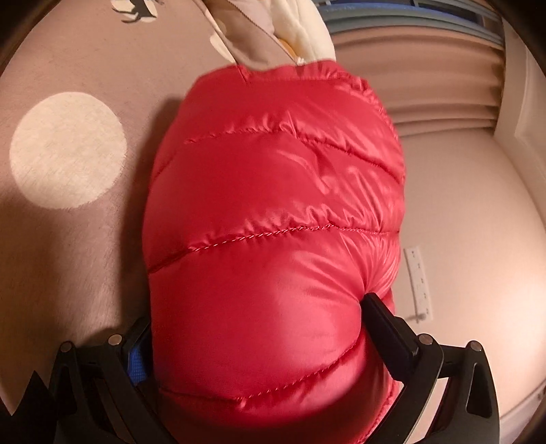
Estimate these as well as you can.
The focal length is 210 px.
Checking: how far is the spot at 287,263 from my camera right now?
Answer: ~0.067 m
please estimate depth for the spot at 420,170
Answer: ~1.085 m
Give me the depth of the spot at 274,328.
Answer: ~0.062 m
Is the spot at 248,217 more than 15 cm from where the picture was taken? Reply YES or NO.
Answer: NO
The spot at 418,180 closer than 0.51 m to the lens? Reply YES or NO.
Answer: NO
